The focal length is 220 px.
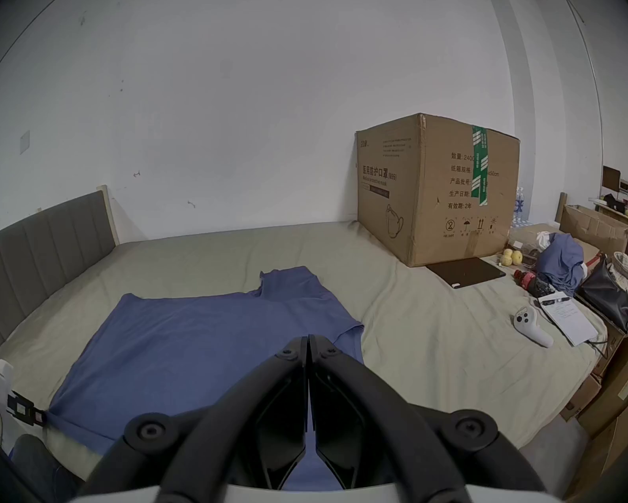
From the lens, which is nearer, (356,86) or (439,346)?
(439,346)

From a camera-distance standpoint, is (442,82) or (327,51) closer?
(327,51)

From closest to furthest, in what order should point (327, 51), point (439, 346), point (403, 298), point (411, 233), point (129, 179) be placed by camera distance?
point (439, 346)
point (403, 298)
point (411, 233)
point (327, 51)
point (129, 179)

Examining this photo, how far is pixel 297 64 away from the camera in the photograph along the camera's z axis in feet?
2.89

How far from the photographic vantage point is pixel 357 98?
3.272 ft

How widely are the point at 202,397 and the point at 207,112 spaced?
3.903ft

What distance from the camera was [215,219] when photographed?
3.742ft

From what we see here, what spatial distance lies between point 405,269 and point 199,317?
62.4 cm

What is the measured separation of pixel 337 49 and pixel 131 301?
144.2cm

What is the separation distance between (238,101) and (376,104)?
0.73m

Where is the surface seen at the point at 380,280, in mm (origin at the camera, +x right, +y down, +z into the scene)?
(196, 87, 647)

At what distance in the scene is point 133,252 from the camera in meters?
0.91

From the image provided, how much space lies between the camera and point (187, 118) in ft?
2.98

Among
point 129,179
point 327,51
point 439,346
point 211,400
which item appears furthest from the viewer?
point 129,179

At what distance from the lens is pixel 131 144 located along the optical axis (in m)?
0.89

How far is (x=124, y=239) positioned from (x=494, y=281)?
1848 millimetres

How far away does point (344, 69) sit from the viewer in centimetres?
91.9

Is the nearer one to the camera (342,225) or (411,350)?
(411,350)

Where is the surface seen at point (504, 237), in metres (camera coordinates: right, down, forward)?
(0.817, -0.050, 0.735)

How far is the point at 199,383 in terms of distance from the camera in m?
0.33

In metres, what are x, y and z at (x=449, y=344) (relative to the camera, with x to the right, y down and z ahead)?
(0.280, 0.197, 0.390)

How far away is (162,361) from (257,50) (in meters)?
1.33

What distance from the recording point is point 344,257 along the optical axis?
2.622 feet
